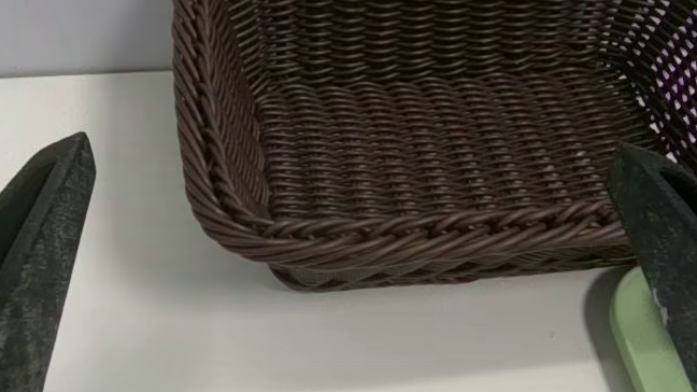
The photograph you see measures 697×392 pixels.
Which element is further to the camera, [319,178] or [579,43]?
[579,43]

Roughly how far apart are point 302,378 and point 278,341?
0.02 metres

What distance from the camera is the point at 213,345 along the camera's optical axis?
0.32m

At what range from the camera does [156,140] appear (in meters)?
0.39

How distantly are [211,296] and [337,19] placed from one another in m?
0.17

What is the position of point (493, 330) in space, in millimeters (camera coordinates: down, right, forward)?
(64, 68, 339)

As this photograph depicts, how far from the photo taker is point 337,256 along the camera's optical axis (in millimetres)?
241

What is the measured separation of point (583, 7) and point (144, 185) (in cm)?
27.0

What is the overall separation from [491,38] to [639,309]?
170mm

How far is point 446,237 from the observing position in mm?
246

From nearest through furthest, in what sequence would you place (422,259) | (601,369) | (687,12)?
(422,259) < (601,369) < (687,12)

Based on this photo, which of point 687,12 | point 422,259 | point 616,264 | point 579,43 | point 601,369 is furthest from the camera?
point 579,43

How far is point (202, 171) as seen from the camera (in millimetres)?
254

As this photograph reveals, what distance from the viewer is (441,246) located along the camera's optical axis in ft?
0.80

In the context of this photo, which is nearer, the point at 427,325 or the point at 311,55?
the point at 427,325

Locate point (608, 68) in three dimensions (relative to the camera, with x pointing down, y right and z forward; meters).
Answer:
(-0.078, 0.157, 0.434)

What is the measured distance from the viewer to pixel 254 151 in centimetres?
35.8

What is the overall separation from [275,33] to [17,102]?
16.0 centimetres

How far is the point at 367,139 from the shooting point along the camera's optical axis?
387 mm

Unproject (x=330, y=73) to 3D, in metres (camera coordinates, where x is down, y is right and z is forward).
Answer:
(-0.072, -0.011, 0.409)

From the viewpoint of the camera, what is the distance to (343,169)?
372 mm

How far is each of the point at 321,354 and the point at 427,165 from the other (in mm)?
120

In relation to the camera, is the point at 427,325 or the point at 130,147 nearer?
the point at 427,325
